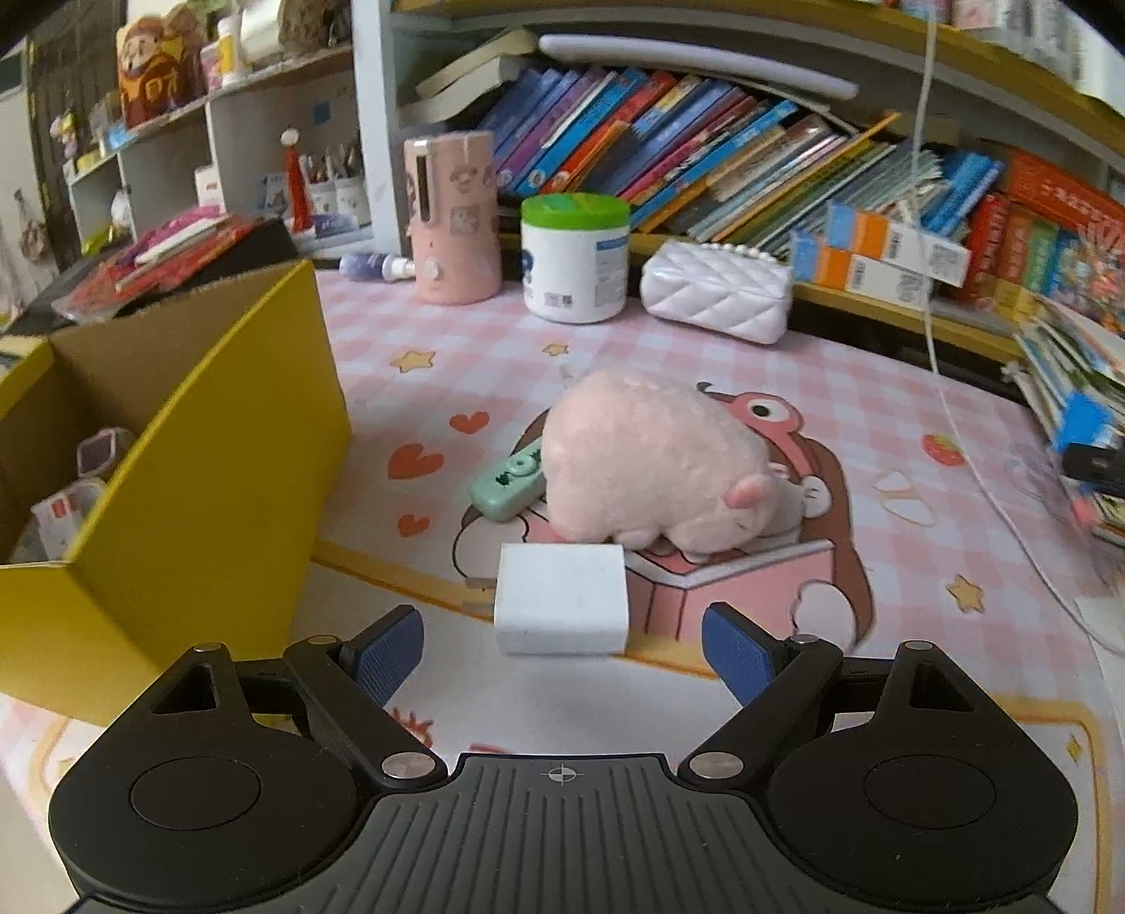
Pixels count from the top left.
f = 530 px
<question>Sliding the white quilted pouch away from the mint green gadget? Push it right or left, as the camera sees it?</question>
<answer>right</answer>
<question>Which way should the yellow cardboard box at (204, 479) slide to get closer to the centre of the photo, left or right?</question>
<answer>right</answer>
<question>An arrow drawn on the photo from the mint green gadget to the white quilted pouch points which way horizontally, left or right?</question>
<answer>right</answer>
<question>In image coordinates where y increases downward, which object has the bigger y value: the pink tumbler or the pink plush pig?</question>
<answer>the pink plush pig</answer>
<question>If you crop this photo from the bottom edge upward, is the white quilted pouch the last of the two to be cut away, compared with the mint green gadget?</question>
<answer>yes</answer>
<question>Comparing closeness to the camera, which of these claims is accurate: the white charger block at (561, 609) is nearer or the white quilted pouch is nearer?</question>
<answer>the white charger block is nearer</answer>
